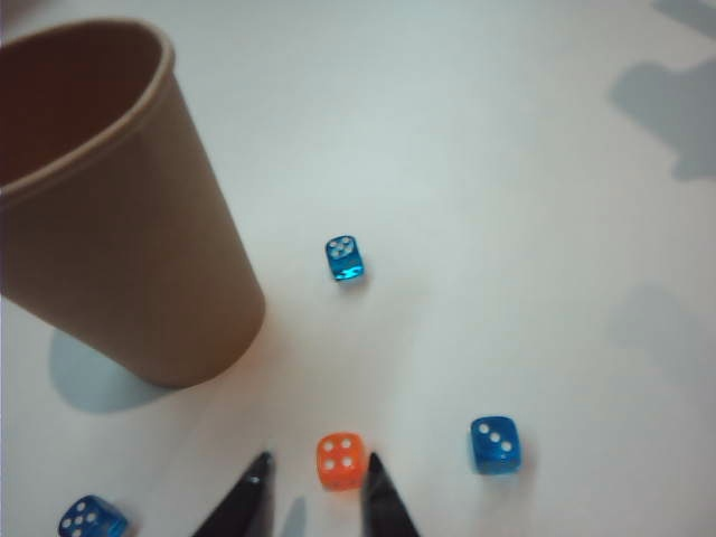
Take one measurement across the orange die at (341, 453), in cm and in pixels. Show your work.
Physical span ≈ 1.5 cm
Edge pixels: (341, 432), (341, 491)
Span in the image = 491 - 432 = 59 px
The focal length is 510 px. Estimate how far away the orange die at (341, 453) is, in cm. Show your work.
Distance = focal length · physical span / span in the image = 510 · 1.5 / 59 = 13.0 cm
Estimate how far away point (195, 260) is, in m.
0.14
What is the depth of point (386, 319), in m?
0.17
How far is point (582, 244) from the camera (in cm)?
17.7
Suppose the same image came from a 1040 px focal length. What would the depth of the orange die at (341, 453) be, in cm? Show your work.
Distance = focal length · physical span / span in the image = 1040 · 1.5 / 59 = 26.4 cm
